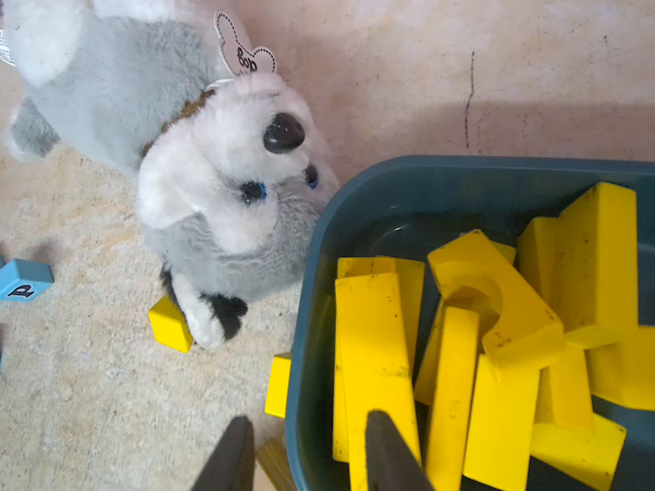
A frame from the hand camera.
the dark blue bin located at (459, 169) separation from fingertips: 13.1 centimeters
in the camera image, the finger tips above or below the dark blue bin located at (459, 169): below
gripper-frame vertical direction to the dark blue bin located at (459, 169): up
